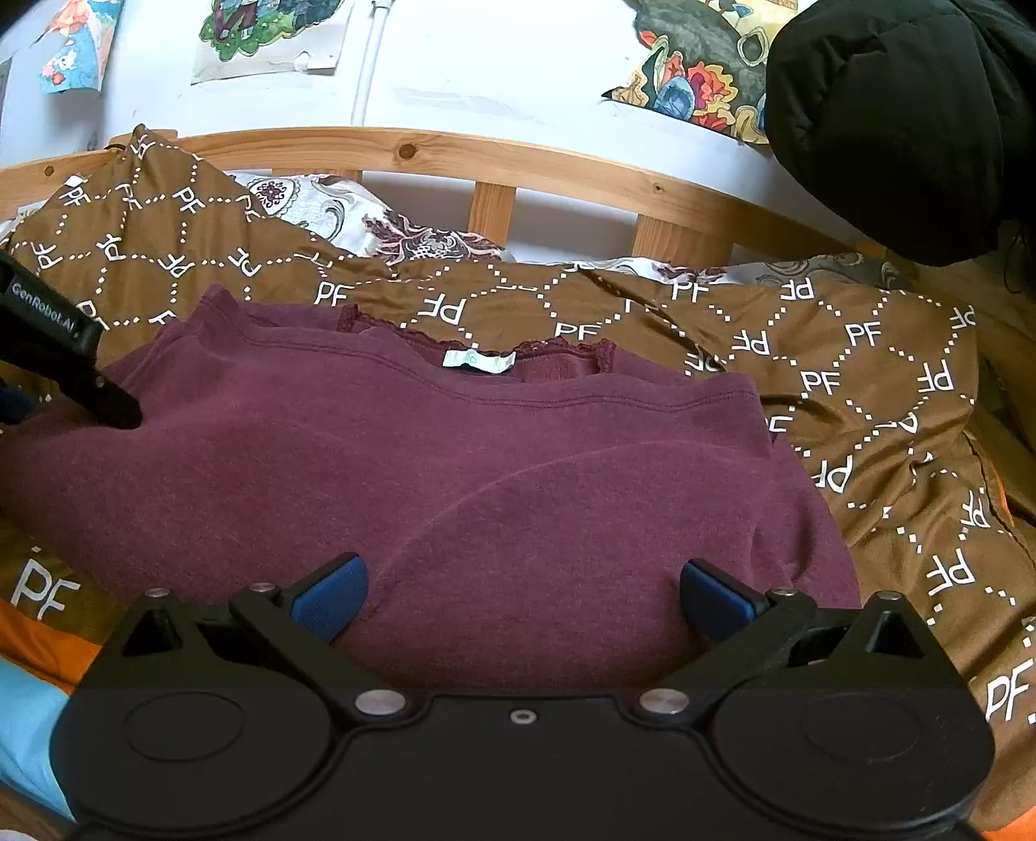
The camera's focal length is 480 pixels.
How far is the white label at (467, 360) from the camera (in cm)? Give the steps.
Real size ≈ 4.8 cm
Edge pixels: (443, 358), (513, 364)
Apparent size = sqrt((513 - 443)^2 + (364 - 358)^2) = 70 px
Depth = focal length * real size / apparent size = 480 * 4.8 / 70 = 32.9 cm
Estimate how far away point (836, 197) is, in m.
0.297
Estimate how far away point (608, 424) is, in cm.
26.8
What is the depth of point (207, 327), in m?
0.266
